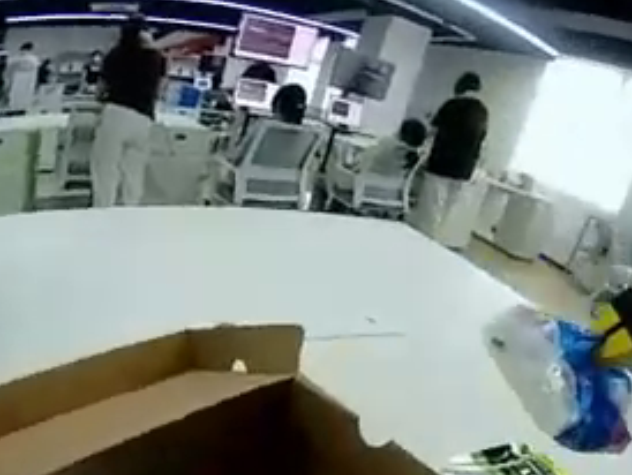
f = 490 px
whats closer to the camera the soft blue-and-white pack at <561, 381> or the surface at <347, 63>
soft blue-and-white pack at <561, 381>
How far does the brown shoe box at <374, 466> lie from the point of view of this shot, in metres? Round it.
0.3
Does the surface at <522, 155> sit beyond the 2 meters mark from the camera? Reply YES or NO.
YES.
